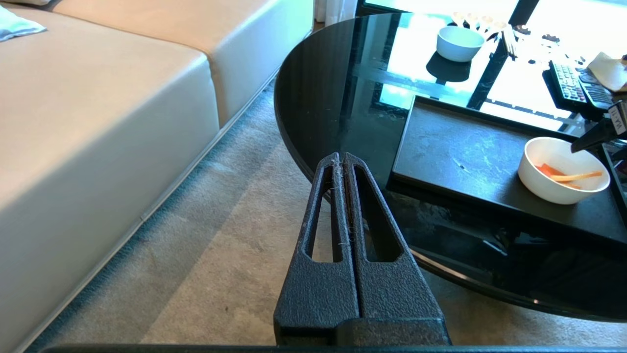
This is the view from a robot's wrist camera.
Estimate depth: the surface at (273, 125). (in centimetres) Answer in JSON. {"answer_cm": 129.1}
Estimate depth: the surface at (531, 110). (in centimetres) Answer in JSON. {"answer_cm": 69.2}
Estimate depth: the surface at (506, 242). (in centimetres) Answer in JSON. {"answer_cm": 45.0}
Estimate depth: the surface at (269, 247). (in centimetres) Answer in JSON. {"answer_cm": 92.3}
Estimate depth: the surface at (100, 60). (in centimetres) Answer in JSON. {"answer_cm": 74.3}
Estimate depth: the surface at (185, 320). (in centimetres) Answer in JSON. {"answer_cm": 75.9}
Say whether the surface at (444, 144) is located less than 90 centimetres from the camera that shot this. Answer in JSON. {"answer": true}
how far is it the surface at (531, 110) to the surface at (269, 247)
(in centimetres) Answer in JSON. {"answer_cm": 73.6}
